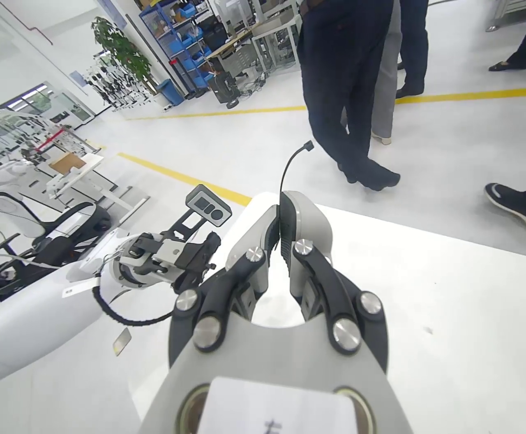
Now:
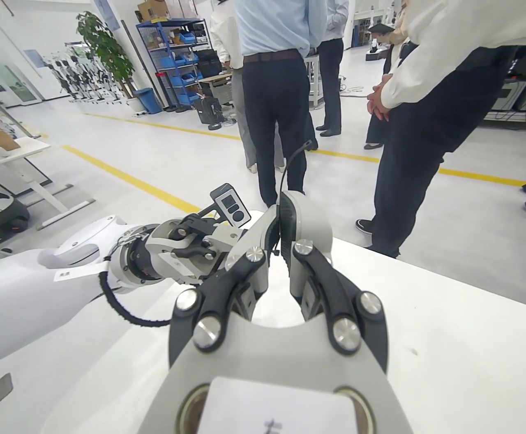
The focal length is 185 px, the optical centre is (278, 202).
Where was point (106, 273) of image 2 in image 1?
[97, 287]
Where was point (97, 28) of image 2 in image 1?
[109, 31]
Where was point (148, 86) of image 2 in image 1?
[166, 77]
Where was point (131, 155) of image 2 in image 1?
[168, 150]
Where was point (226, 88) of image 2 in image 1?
[236, 56]
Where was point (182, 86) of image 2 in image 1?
[194, 67]
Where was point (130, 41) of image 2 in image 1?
[139, 35]
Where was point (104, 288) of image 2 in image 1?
[99, 299]
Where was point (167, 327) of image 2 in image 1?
hidden
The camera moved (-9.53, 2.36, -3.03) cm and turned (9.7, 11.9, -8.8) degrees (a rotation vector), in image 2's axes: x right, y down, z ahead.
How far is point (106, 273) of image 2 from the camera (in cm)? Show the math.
In image 1: (97, 287)
Lens distortion: small
Without the rotation = (97, 287) rotated by (-9.7, -11.9, 8.8) degrees = (-49, 318)
Shift in x = -49 − 106 = -155 px
Pixels from centre = -49 − 278 = -327 px
Depth = (focal length × move right − pixels from centre × move ahead) / shift = (185 × (-9.53) − (-327) × (-3.03)) / (-155) = (-1763.05 − 990.81) / (-155) = -2753.86 / (-155) = 17.8 cm
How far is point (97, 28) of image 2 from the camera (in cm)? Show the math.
In image 1: (109, 31)
Lens distortion: small
Without the rotation = (109, 31) rotated by (-9.7, -11.9, 8.8) degrees = (89, 28)
Shift in x = 89 − 97 = -8 px, too small to triangulate
Estimated depth ≈ 365.0 cm
